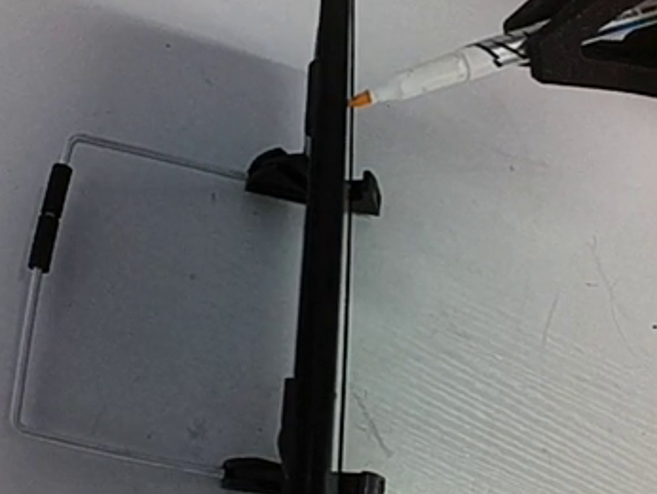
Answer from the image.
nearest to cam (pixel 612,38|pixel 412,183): Pixel 612,38.
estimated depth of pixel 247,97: 379 mm.
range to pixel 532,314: 365 mm.
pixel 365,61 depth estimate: 420 mm.
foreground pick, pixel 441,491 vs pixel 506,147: Pixel 441,491.
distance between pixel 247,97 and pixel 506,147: 174 mm.
